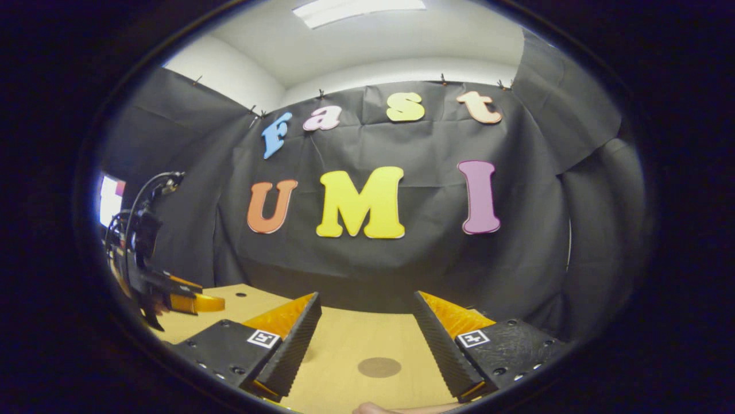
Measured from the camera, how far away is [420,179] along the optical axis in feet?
2.21

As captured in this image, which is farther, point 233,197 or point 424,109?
point 233,197

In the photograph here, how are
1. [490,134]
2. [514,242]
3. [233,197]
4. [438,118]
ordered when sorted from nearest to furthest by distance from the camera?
1. [514,242]
2. [490,134]
3. [438,118]
4. [233,197]

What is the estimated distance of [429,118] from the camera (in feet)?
2.45

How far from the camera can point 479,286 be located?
1.790ft

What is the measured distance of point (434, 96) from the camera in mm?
768

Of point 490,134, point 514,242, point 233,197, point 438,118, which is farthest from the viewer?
point 233,197

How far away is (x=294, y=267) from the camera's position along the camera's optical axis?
28.15 inches

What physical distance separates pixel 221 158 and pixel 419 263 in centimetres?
135.5

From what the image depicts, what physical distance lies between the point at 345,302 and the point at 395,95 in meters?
1.18

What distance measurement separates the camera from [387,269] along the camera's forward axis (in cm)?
63.2

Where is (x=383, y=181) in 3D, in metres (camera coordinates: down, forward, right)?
(-0.136, 0.714, 0.058)

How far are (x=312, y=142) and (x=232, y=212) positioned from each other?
0.65 meters

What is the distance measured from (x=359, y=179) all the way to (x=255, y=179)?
0.67 m

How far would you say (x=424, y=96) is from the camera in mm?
779

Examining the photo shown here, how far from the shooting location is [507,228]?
0.53m

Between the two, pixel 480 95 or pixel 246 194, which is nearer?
pixel 480 95

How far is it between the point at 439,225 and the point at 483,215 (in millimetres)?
166

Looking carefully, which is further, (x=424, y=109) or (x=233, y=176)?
(x=233, y=176)

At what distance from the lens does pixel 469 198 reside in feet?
1.89

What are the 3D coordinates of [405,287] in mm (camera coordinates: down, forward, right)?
(317, 617, 134)

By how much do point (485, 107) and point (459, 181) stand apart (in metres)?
0.54

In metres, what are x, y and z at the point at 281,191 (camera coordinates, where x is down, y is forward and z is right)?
(-0.116, 0.851, -0.446)
